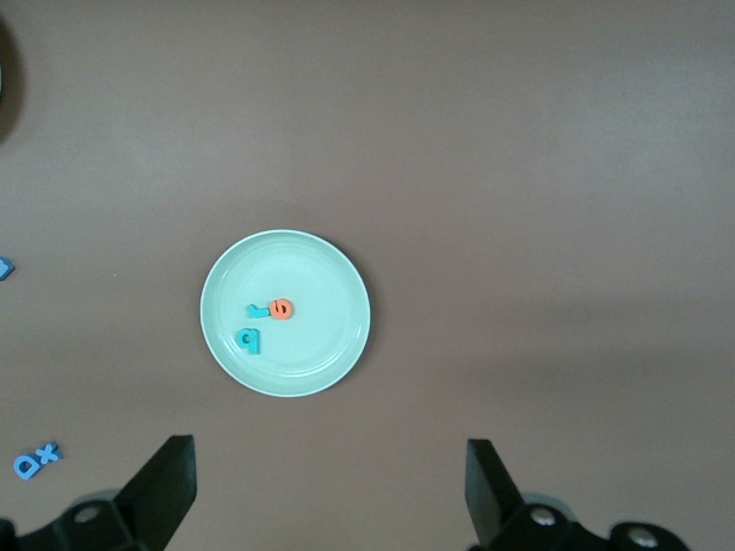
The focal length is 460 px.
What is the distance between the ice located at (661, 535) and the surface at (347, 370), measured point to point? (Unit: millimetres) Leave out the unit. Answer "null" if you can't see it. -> null
Estimate the distance from the camera to the green plate. (Unit: millimetres) Leave out the unit. Answer "null" if you can't see it. -> 545
